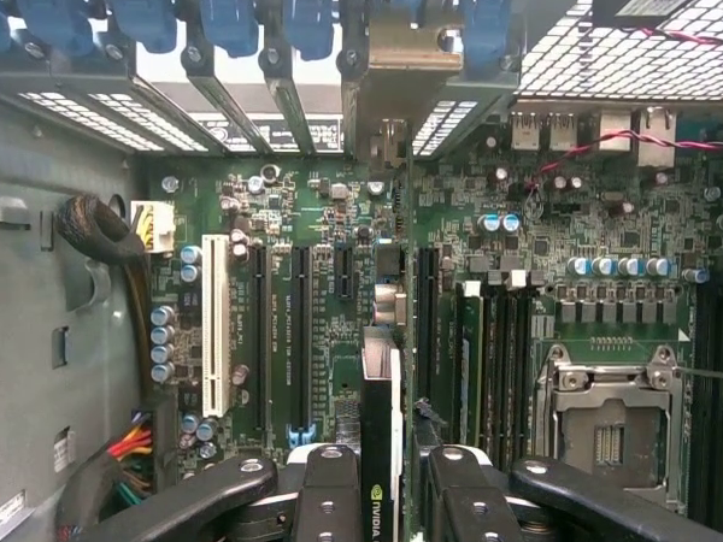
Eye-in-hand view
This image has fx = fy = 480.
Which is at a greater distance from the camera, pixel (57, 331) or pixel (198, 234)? pixel (198, 234)
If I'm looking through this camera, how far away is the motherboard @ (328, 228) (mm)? 234 mm
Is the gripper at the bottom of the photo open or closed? The gripper is mostly closed, with its black fingers brought in on either side of a card.
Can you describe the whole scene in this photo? The photo looks into an open metal computer case with a green circuit board full of slots, connectors and small components. Black gripper fingers reach in from the bottom around an upright card, and bundled cables run along the left side. Blue plastic parts and metal mesh panels are visible along the top.
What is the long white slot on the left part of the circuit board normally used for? It is normally used for plugging an expansion card into the computer.
